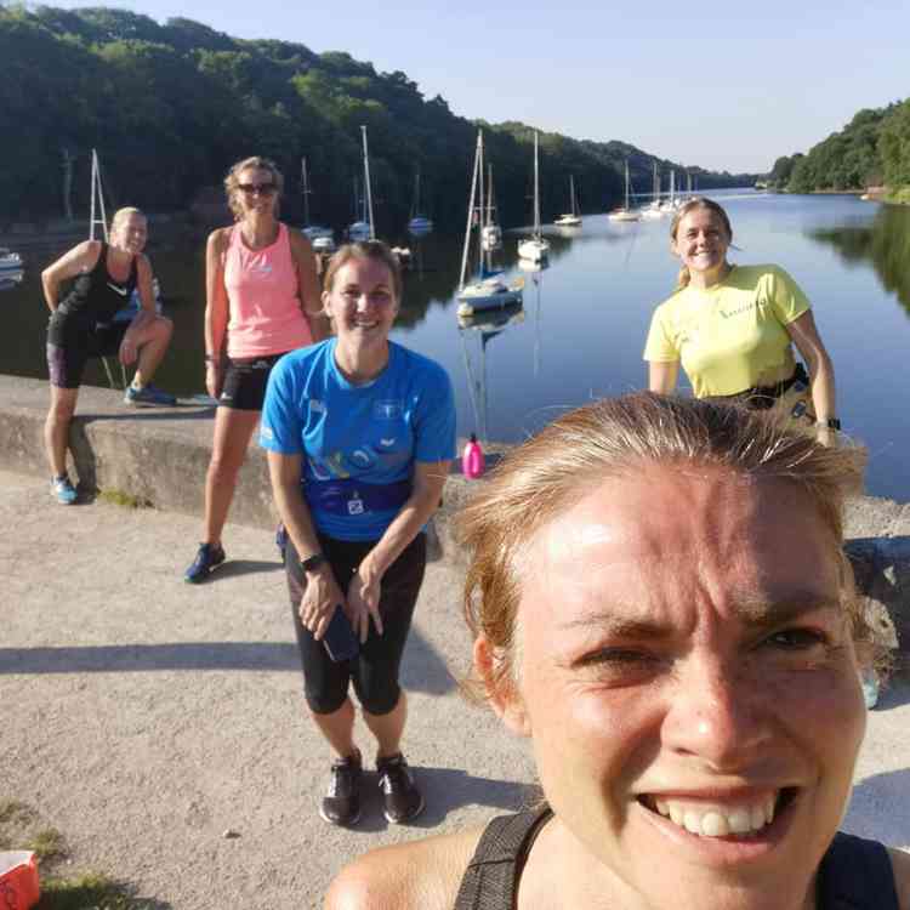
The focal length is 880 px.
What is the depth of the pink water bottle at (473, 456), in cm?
443.2
